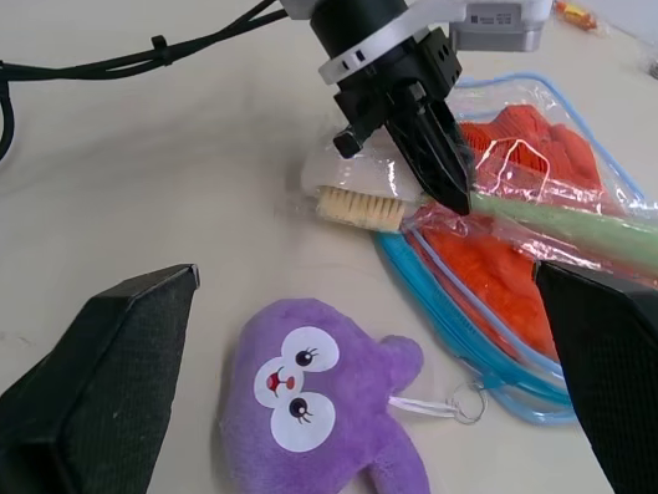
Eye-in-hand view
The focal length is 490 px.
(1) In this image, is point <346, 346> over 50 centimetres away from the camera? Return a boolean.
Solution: false
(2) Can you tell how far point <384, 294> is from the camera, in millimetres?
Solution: 295
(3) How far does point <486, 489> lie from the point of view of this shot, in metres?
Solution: 0.231
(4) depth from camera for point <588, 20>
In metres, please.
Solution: 0.646
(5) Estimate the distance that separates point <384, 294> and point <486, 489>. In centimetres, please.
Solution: 11.6
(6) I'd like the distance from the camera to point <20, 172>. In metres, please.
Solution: 0.324
